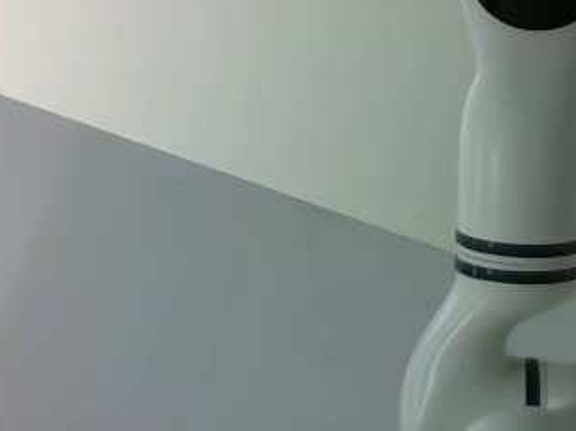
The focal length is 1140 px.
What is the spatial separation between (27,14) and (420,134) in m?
0.774

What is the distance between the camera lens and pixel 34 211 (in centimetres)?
90.6

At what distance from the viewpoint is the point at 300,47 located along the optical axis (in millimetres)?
2034

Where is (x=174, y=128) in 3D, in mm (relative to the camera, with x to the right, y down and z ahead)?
(-206, -157, 2076)

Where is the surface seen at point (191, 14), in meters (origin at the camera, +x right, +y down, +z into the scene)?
(-0.175, -0.364, 2.079)

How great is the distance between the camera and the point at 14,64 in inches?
85.33

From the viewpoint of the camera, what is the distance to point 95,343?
889 mm

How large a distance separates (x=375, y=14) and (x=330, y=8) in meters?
0.081

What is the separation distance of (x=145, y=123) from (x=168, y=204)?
4.007 ft

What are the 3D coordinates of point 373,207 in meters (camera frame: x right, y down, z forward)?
(0.149, -0.013, 1.993)

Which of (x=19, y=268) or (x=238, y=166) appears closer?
(x=19, y=268)

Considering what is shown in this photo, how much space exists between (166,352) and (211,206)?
118 millimetres

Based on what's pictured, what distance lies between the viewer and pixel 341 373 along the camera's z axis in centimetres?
85.4

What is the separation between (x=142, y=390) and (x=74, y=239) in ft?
0.425

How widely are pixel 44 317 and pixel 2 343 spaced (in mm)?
39

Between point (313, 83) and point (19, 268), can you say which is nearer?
point (19, 268)

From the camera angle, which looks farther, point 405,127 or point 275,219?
point 405,127

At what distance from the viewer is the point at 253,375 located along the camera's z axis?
86.5 centimetres

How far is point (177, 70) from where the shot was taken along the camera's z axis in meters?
2.079

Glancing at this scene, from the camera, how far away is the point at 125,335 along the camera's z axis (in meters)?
0.885

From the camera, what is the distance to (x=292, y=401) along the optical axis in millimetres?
858
